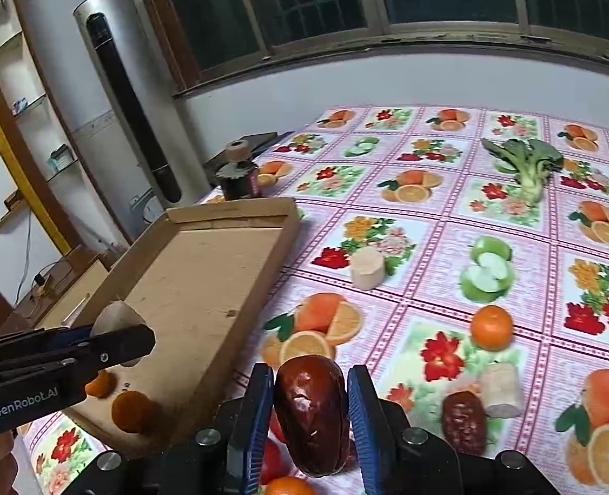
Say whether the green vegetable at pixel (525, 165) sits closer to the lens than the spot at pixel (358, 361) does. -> No
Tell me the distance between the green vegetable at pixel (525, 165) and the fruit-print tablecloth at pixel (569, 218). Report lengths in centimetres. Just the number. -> 9.4
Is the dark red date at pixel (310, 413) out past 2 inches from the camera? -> Yes
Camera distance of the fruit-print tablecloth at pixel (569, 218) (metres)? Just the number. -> 0.287
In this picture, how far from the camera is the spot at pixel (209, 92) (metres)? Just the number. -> 1.849
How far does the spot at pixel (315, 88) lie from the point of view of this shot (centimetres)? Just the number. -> 149.0
